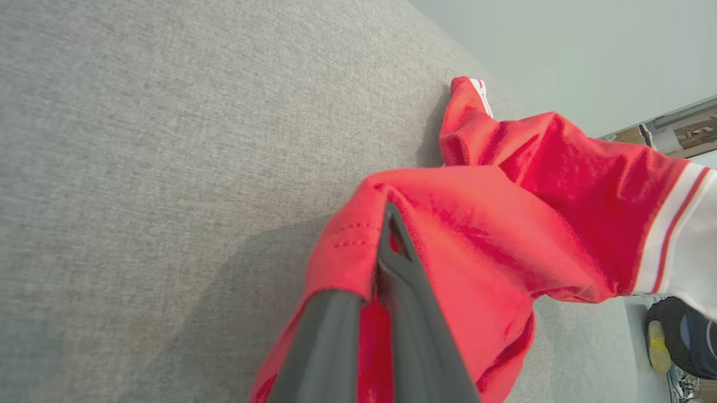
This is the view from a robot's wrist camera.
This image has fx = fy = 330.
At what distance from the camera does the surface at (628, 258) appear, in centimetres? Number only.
21.7

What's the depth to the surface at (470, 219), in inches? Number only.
6.3

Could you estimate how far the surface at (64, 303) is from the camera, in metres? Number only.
0.097

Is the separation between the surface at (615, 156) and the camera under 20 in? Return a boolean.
true

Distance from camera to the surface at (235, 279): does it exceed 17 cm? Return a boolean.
false

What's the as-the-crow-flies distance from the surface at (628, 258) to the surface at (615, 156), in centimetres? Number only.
7.4

